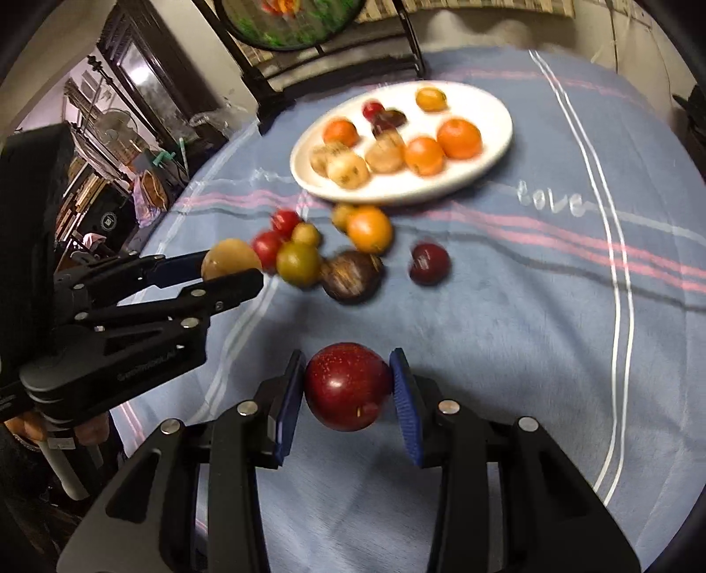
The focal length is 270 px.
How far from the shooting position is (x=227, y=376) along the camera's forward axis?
221mm

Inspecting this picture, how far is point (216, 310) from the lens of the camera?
0.123 meters

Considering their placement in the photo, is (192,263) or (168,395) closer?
(192,263)

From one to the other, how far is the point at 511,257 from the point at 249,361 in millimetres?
226

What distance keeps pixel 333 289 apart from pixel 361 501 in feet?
0.496

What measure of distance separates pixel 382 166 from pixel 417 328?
0.502 ft

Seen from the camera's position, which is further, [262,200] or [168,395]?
[262,200]

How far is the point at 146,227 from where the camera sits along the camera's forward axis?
1.633 meters

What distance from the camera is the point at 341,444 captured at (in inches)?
6.14

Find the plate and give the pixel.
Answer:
(471, 166)

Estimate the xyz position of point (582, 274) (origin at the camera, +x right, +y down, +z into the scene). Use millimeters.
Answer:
(165, -10, 140)

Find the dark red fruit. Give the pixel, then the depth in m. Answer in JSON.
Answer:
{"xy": [348, 386], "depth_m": 0.099}

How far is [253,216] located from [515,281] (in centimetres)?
30.0

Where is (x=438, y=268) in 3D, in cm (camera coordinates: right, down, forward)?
(6.0, -1.3, 17.7)

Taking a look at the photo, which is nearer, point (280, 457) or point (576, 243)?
point (280, 457)

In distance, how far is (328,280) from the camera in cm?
20.3

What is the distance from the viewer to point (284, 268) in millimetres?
219

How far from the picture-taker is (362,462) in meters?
0.145

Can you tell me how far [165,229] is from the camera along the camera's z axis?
0.434 meters
